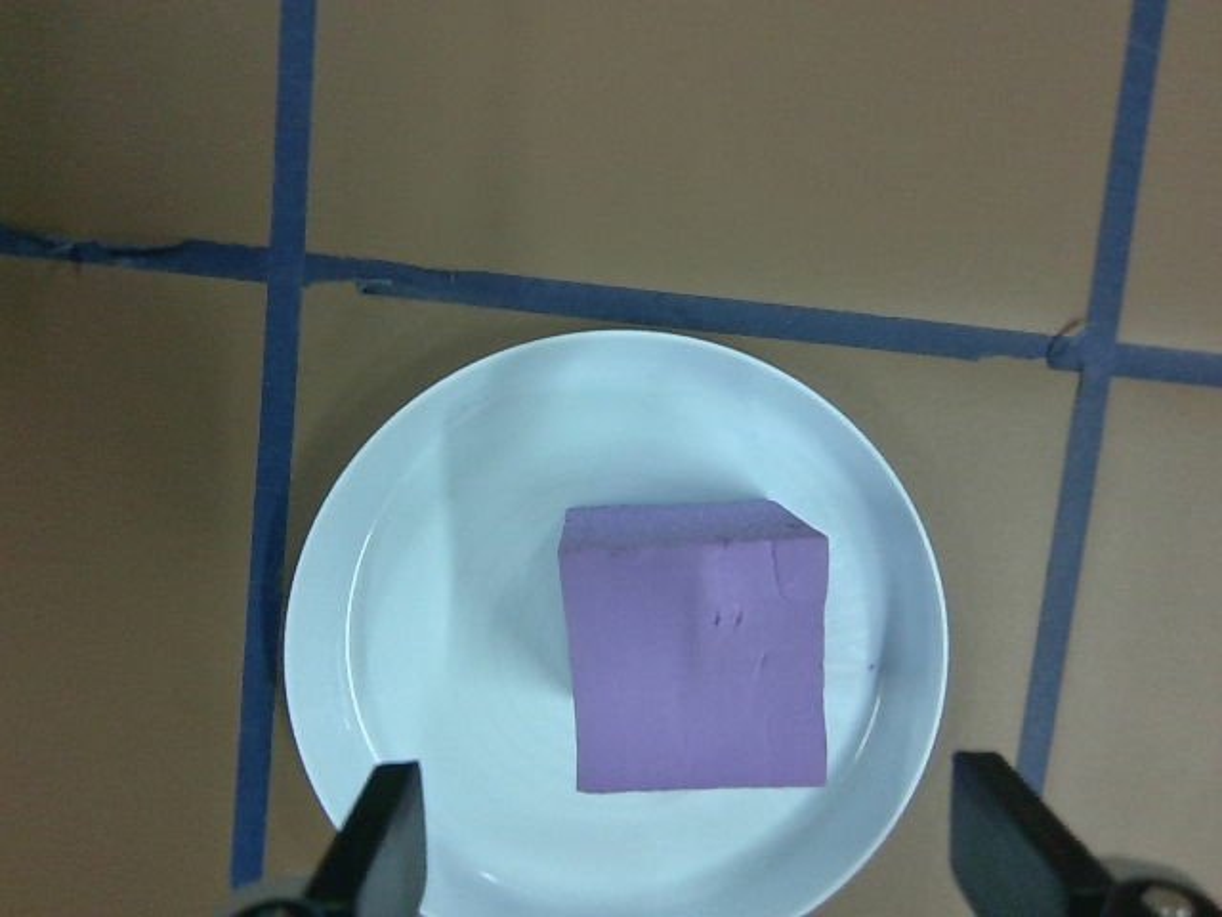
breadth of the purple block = 6.1 centimeters
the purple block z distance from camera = 20.9 centimeters
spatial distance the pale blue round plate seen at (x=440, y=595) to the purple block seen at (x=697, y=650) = 9.1 centimeters
